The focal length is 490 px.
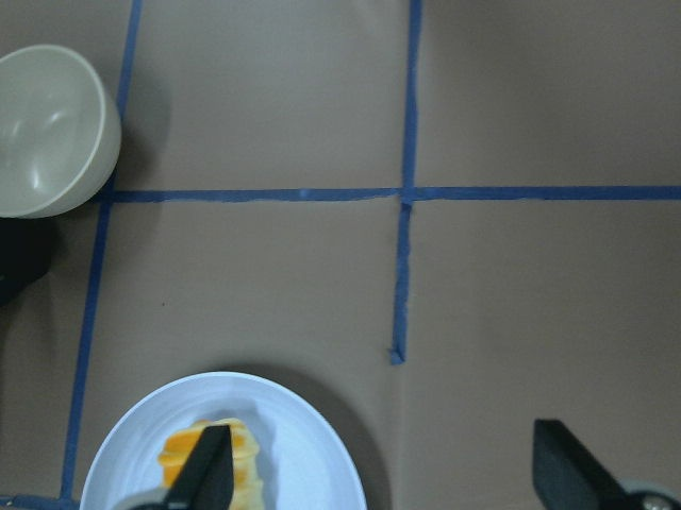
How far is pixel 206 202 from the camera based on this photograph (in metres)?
0.390

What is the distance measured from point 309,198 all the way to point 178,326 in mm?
140

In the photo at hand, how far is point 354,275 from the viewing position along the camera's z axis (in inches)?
14.16

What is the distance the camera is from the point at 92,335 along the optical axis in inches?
15.17

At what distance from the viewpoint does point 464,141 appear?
0.364 metres

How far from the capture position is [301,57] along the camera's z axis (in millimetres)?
399

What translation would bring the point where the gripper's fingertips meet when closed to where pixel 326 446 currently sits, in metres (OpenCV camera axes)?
(-0.025, 0.070, 0.168)

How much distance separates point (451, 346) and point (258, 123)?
22.8 centimetres

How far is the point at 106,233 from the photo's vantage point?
0.399 metres

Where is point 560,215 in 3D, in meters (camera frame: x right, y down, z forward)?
(0.149, -0.026, 0.344)

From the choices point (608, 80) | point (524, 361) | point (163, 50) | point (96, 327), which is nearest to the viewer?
point (524, 361)

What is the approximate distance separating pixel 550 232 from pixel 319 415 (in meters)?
0.201

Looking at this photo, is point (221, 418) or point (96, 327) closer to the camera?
point (221, 418)

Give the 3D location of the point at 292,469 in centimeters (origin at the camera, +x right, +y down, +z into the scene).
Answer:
(-3.8, 15.0, 33.9)

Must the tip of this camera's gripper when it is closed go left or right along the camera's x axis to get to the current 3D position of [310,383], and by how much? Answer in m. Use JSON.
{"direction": "left", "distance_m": 0.037}

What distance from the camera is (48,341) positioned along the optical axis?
390 mm

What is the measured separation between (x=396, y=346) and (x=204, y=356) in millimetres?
143

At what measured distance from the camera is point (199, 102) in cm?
40.7

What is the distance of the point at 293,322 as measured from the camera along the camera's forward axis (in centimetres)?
36.1

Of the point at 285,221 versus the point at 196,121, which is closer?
the point at 285,221

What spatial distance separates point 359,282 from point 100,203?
0.741ft

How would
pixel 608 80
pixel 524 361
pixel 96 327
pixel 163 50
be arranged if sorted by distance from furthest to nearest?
pixel 163 50, pixel 96 327, pixel 608 80, pixel 524 361

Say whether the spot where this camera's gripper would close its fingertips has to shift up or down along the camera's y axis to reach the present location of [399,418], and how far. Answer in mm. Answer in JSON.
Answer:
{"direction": "down", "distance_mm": 54}

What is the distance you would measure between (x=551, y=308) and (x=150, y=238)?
0.305 meters

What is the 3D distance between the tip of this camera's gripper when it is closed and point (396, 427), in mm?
188

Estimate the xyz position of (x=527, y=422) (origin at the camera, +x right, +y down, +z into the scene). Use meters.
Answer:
(0.119, 0.113, 0.323)

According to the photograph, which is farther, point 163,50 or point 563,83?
point 163,50
